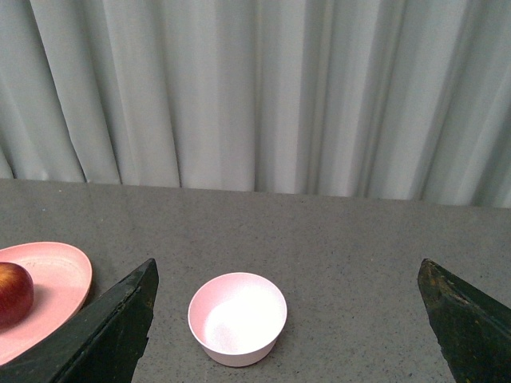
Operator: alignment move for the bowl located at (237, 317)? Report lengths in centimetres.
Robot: Translate 3.3 centimeters to the left and 28.4 centimeters down.
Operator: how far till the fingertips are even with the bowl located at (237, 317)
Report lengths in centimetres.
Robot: Approx. 20.8 centimeters.
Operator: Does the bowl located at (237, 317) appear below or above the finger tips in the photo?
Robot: In the photo, the bowl located at (237, 317) is below the finger tips.
